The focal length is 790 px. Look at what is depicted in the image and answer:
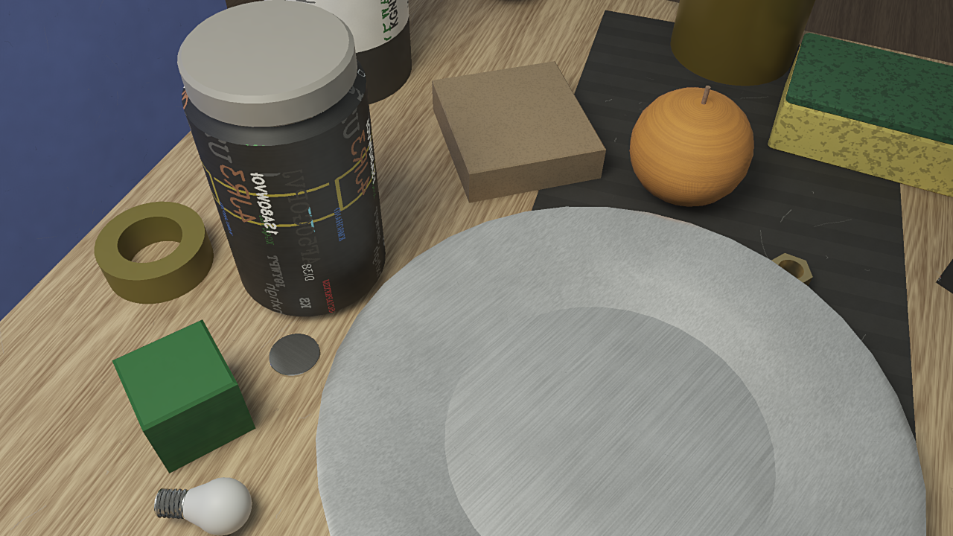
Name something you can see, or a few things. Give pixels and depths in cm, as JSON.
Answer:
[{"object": "jar", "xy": [287, 152], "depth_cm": 30.8}, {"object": "coin", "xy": [294, 355], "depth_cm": 37.7}]

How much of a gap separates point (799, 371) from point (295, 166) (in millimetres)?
243

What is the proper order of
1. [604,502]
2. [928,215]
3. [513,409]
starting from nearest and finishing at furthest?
[604,502]
[513,409]
[928,215]

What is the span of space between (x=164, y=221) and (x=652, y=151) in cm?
25.9

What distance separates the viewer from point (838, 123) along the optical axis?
17.70 inches

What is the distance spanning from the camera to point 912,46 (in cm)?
214.5

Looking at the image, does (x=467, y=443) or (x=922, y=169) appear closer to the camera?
(x=467, y=443)

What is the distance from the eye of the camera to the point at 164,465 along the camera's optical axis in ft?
1.090

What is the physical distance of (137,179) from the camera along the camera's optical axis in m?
0.737

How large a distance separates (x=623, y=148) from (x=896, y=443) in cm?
22.6

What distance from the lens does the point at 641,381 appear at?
14.47 inches

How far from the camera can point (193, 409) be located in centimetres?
31.8

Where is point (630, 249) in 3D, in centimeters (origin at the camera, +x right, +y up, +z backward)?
(7.9, 0.9, -40.6)

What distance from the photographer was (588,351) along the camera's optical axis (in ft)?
1.240

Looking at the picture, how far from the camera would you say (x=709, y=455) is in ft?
1.127

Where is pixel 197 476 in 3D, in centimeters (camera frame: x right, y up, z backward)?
(-12.0, -9.0, -33.8)

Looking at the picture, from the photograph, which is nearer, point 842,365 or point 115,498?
point 115,498

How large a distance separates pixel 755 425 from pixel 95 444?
0.293 m
